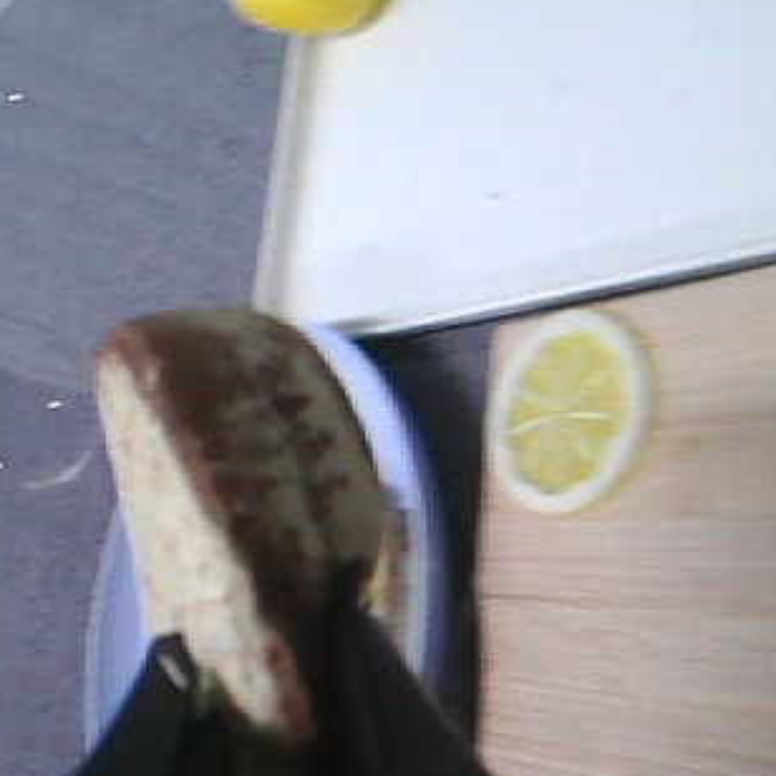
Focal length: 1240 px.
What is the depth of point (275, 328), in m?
0.122
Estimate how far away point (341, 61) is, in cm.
54.1
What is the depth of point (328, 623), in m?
0.105
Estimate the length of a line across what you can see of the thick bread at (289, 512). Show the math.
Real size ≈ 2.4 cm
Opposite edges: (134, 549), (379, 491)
Apparent size = √((379 − 134)² + (549 − 491)²) = 252 px
